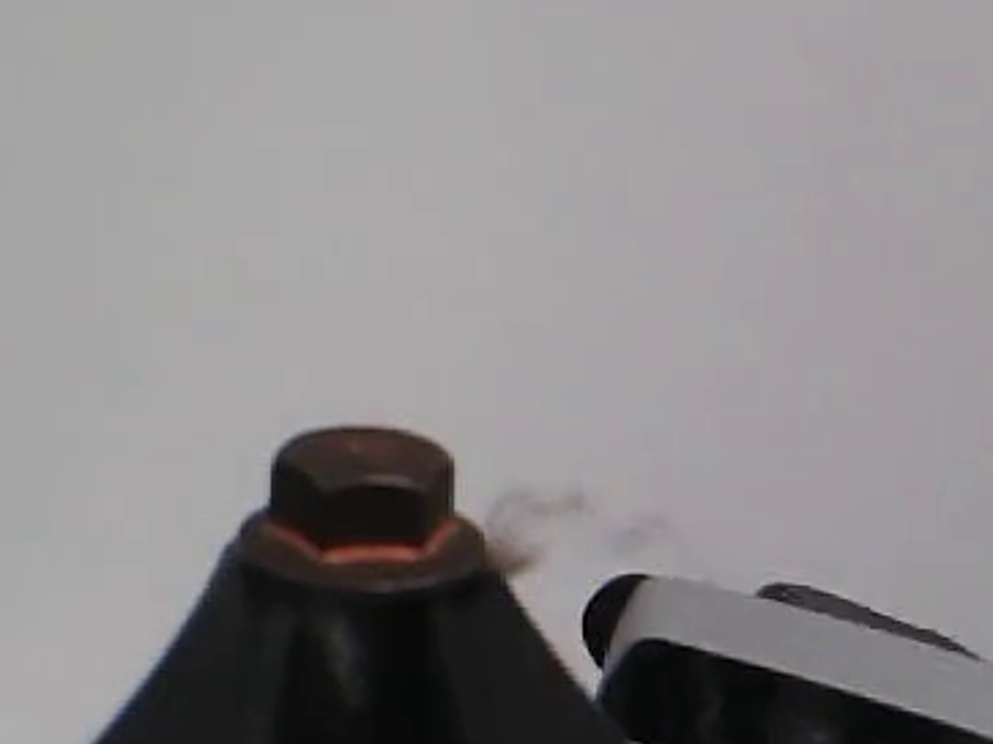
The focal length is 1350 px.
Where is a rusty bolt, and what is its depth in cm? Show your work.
Position in the image: (351, 485)
Edges: (272, 488), (452, 488)
Size in pixels = 452 - 272 = 180 px
Actual size ≈ 1.5 cm
Depth = focal length × actual size / size in pixels = 1350 × 1.5 / 180 = 11.2 cm
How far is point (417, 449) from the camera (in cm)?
11.6
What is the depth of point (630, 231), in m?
0.637
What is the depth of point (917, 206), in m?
0.592
